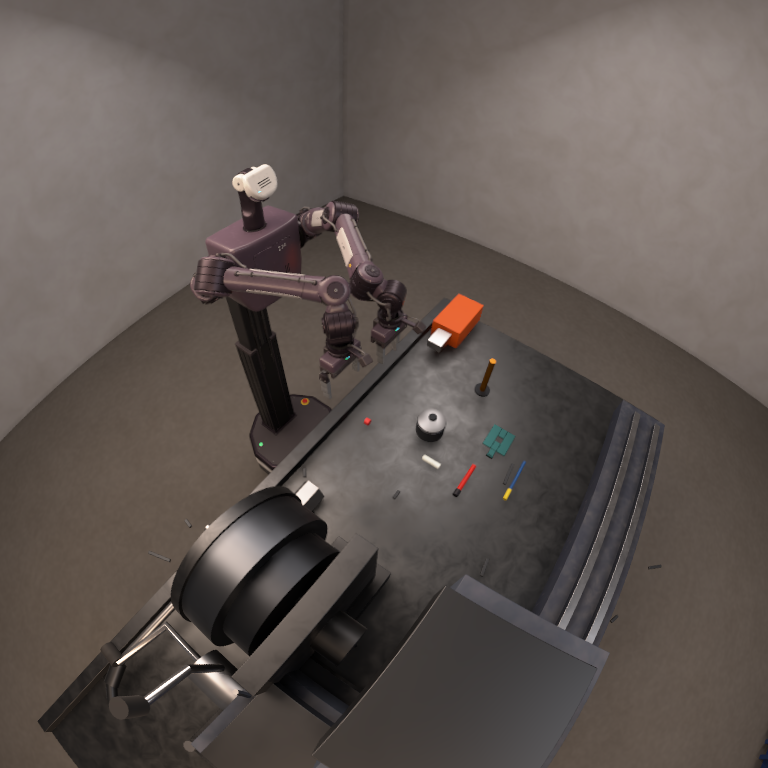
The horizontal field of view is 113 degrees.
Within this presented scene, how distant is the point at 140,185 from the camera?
2.429 meters

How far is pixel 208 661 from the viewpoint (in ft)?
2.409

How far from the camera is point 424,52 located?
2.787 metres

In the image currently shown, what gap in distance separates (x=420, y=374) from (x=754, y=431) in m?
3.580

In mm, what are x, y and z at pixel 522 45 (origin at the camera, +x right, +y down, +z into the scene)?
(1180, -2884, 2282)

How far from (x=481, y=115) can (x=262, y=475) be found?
3580 mm

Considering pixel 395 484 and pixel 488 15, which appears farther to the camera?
pixel 488 15

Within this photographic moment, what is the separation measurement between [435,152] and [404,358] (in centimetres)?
297.3

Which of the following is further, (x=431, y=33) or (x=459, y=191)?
(x=459, y=191)

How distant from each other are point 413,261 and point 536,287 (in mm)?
1249

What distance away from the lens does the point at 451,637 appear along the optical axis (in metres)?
0.515

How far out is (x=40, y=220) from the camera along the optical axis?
6.039 feet

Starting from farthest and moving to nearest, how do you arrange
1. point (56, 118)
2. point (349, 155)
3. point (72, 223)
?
point (349, 155) > point (72, 223) > point (56, 118)

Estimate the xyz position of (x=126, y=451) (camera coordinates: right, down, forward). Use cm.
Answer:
(-178.0, 46.7, 226.0)

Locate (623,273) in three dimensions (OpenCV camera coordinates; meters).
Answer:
(2.314, -1.067, 3.170)

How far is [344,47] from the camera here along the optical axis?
3.126m

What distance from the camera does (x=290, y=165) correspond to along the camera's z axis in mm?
3665

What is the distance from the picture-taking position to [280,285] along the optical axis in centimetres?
82.7

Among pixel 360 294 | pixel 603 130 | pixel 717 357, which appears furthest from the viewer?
pixel 717 357

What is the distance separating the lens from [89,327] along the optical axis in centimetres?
265.1

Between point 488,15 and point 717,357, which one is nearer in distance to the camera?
point 488,15

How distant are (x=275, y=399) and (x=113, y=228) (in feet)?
7.007

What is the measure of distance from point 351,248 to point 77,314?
289.7 centimetres
